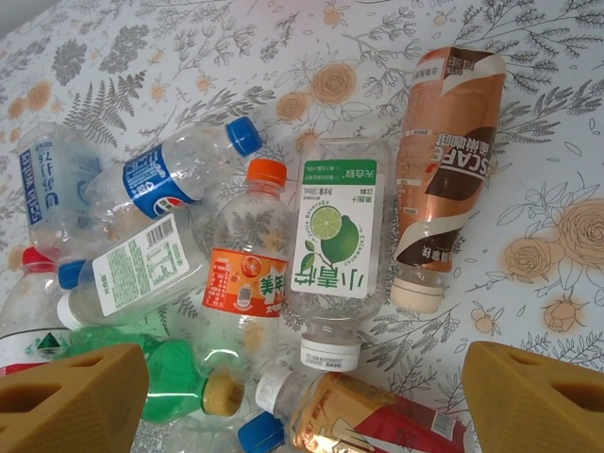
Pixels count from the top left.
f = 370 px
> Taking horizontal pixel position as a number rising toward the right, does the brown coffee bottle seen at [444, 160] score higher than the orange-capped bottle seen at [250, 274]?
yes
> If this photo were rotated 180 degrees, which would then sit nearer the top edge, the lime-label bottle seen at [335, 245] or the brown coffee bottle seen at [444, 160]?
the lime-label bottle
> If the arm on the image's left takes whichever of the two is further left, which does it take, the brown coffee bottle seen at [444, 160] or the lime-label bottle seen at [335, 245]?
the lime-label bottle
